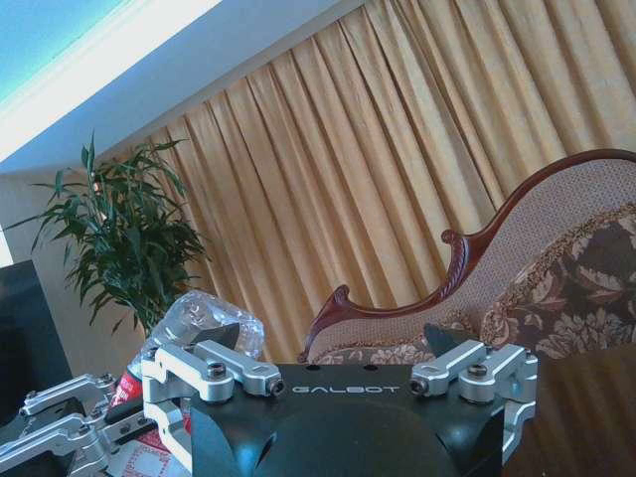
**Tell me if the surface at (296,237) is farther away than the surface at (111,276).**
Yes.

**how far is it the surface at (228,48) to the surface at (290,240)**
Around 118 cm, point to point.

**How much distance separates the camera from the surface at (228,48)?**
The camera is 207 cm from the surface at (228,48).

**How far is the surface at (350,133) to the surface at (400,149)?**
Best guess: 32 cm.

